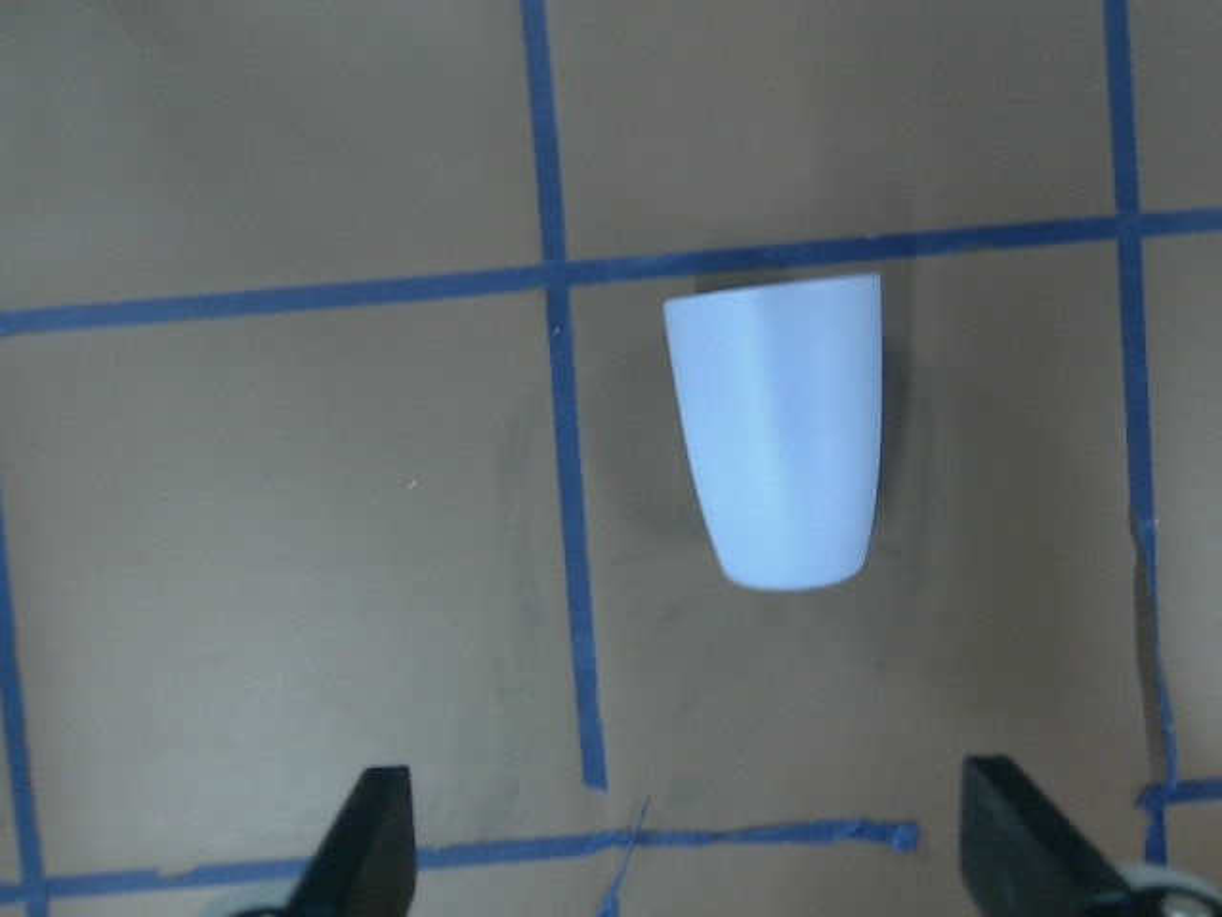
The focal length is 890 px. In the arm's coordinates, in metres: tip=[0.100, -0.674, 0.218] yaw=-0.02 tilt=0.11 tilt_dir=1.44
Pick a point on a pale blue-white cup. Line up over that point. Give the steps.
Pale blue-white cup: pixel (778, 362)
Spot straight below the gripper: (642, 599)
Offset right in the picture ≈ 0.045 m
Offset up in the picture ≈ 0.091 m
Picture right, in the arm's axes = (cos(yaw), sin(yaw)) = (cos(-0.02), sin(-0.02)) = (1.000, -0.020)
Picture up, in the arm's axes = (-sin(yaw), cos(yaw)) = (0.020, 1.000)
Move = offset right × picture right + offset up × picture up = 0.045 × (1.000, -0.020) + 0.091 × (0.020, 1.000) = (0.047, 0.090) m
New position = tip + move = (0.100, -0.674) + (0.047, 0.090) = (0.147, -0.584) m
Length of the move = √(0.047² + 0.090²) = 0.102 m
Lined up to begin with (within 0.02 m)? 0.102 ≥ 0.02, so no
